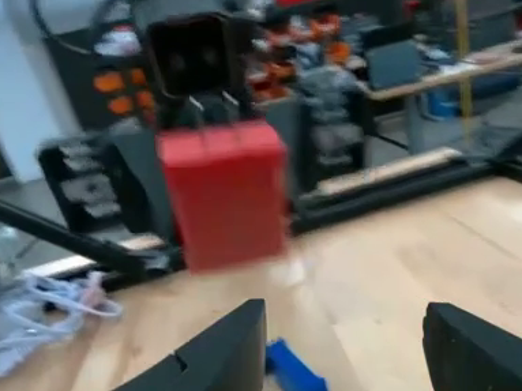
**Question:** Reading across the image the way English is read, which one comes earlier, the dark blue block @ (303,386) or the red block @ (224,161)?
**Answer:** the red block

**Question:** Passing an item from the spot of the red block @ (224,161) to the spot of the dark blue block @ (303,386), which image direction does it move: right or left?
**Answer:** right

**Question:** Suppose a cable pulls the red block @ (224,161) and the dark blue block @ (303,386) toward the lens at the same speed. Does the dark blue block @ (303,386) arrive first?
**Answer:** no

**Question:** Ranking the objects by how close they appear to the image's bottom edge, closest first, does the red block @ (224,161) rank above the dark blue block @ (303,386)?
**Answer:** no

